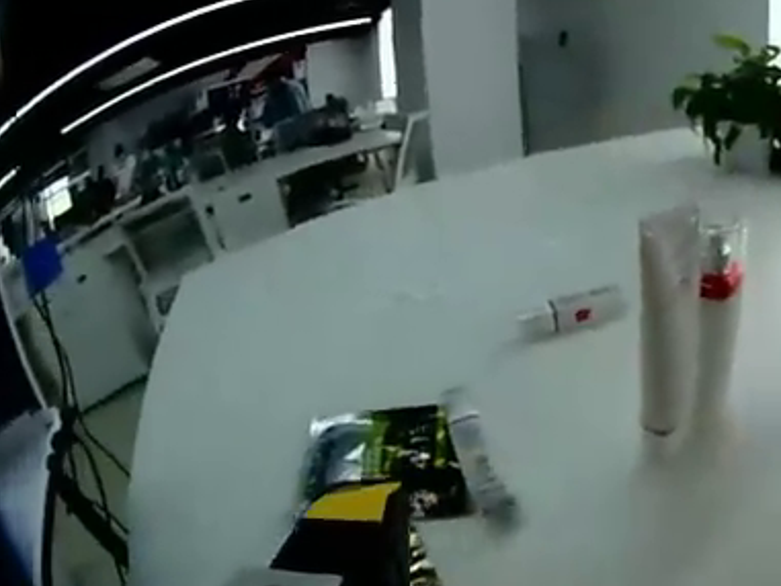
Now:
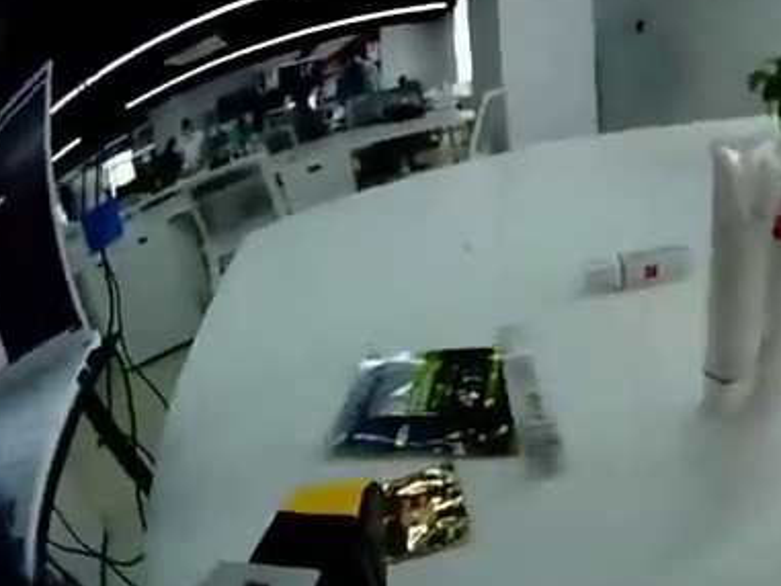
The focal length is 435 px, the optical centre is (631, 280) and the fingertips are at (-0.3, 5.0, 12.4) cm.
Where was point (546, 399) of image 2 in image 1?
[494, 460]
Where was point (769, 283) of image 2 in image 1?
[701, 337]
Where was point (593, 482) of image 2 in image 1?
[551, 538]
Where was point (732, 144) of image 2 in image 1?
[660, 221]
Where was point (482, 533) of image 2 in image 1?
out of view
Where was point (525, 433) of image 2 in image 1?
[479, 496]
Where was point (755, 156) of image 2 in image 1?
[681, 224]
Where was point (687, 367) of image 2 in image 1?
[626, 416]
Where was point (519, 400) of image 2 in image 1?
[469, 463]
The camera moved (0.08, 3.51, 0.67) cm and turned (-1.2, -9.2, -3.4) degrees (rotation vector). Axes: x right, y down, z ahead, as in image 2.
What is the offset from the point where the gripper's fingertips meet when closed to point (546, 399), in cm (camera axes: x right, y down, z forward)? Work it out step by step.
Same point in image 1: (494, 460)
Lens distortion: too large to triangulate
Estimated depth: about 31.1 cm
Right of the camera: about -6.3 cm
Down from the camera: about 8.9 cm
From the fingertips = (right, down, depth) - fingertips = (-6.3, 8.9, 31.1) - (-0.3, 5.0, 12.4) = (-6.0, 3.9, 18.7) cm
Would closing now pinch that exact spot? no
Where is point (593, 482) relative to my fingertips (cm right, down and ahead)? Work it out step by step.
Same point in image 1: (551, 538)
Lens distortion: too large to triangulate
Estimated depth: about 24.4 cm
Right of the camera: about -2.3 cm
Down from the camera: about 12.3 cm
From the fingertips = (right, down, depth) - fingertips = (-2.3, 12.3, 24.4) - (-0.3, 5.0, 12.4) = (-2.0, 7.3, 12.0) cm
Would closing now pinch that exact spot? no
